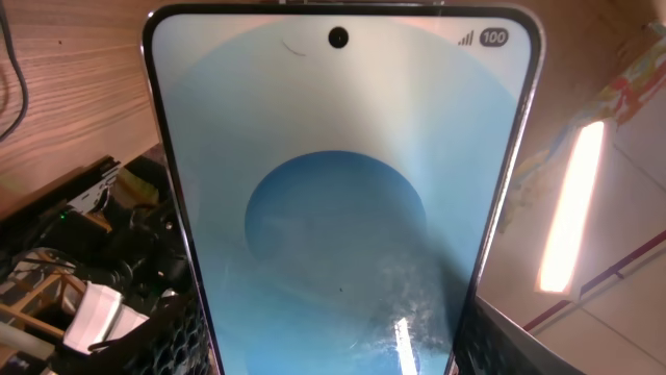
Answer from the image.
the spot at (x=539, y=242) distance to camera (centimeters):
260.7
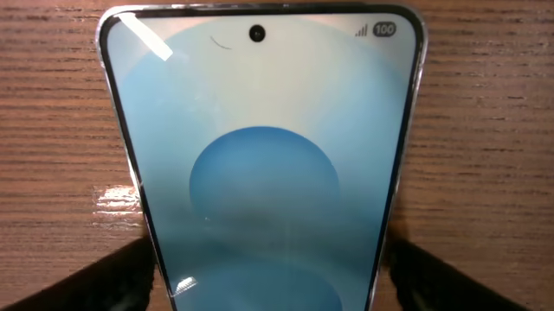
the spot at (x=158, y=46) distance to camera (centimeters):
6.1
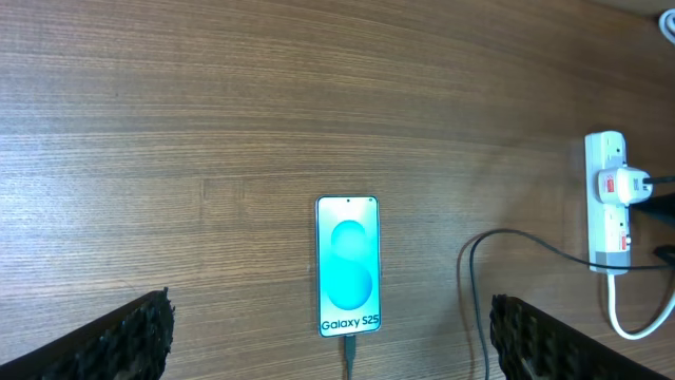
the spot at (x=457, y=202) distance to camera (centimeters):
42.6
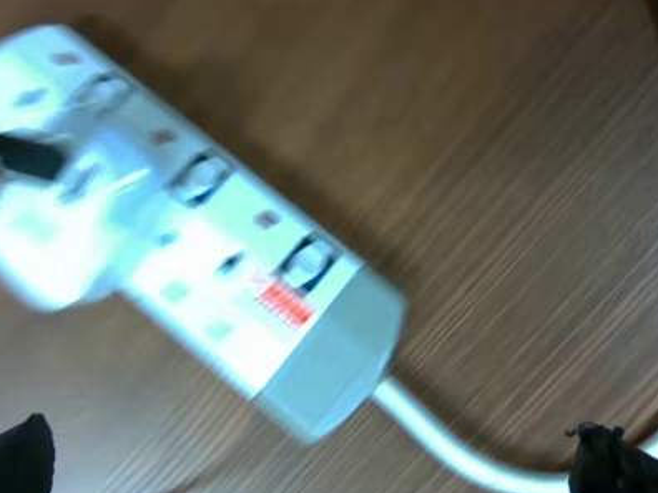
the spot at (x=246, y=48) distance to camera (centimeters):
23.8
